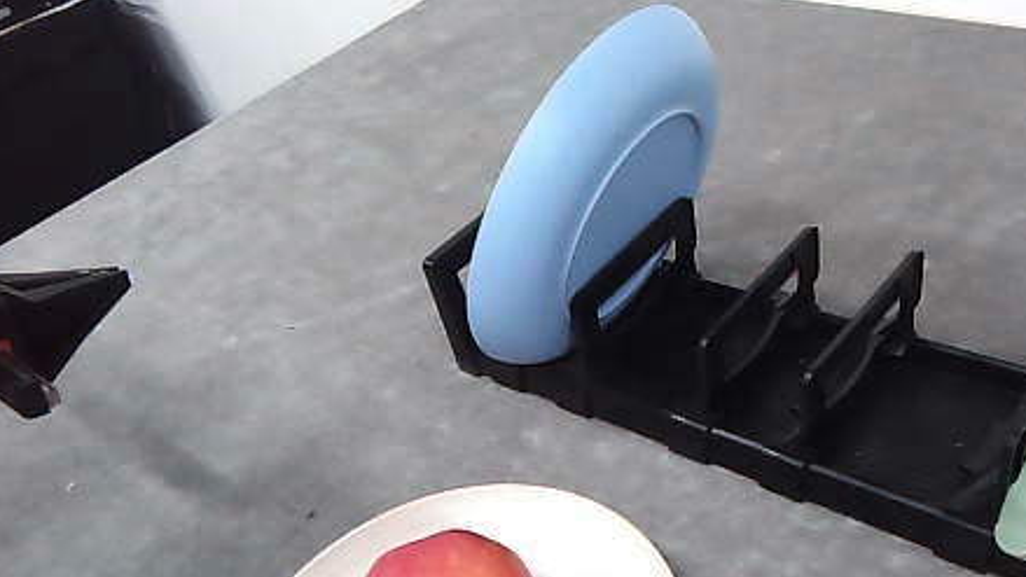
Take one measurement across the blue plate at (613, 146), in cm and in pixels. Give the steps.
True size ≈ 17.9 cm
Opposite edges: (472, 326), (704, 39)
Apparent size = √((704 − 472)² + (326 − 39)²) = 369 px
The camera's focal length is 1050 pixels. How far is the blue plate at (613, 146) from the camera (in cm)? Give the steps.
Distance from the camera = focal length × true size ÷ apparent size = 1050 × 17.9 ÷ 369 = 50.9 cm
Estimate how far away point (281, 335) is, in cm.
68.7
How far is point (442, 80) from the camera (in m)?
0.921
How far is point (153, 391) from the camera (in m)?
0.669
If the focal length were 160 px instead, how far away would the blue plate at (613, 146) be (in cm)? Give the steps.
Distance from the camera = focal length × true size ÷ apparent size = 160 × 17.9 ÷ 369 = 7.8 cm
